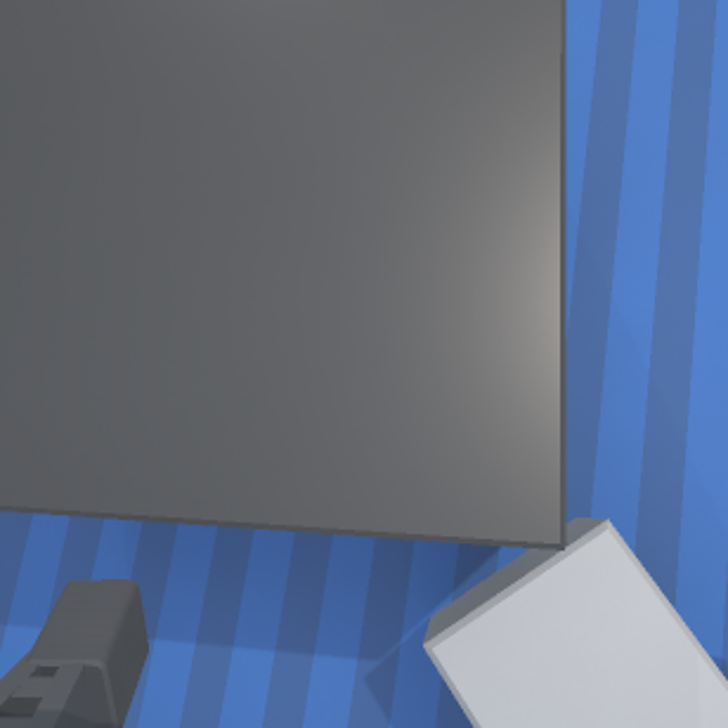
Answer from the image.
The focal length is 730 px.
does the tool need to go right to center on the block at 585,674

Yes

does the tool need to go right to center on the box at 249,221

No

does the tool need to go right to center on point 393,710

No

